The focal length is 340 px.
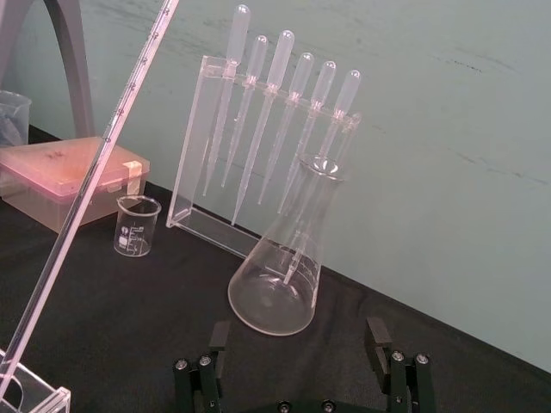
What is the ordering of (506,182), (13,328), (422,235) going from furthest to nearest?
(422,235)
(506,182)
(13,328)

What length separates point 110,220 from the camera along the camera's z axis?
0.368 m

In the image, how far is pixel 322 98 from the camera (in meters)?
0.320

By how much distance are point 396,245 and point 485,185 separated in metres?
0.185

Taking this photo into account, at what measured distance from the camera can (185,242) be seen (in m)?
0.377

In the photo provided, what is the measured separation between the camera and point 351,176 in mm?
639

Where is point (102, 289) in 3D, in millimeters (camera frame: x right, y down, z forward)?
(-149, 66, 285)

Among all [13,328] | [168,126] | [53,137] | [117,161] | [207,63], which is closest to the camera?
[13,328]

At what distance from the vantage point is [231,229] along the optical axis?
0.417 meters

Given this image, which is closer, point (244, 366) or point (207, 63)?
point (244, 366)

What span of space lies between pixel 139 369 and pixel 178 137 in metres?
0.581

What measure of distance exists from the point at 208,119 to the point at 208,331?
216 mm

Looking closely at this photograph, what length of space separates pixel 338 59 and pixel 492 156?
303mm

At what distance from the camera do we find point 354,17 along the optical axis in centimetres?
55.6

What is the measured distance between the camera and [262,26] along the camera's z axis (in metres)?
0.607

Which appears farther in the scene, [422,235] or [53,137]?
[422,235]

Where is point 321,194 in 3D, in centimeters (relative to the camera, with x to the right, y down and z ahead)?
(3.3, -1.4, 26.1)

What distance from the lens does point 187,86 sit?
0.691m

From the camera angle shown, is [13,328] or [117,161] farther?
[117,161]

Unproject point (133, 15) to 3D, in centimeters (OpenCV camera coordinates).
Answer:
(-29.3, -39.6, 67.8)

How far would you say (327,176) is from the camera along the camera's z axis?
25.0 cm

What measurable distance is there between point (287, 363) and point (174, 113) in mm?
599

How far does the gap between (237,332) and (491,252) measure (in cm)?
51.9
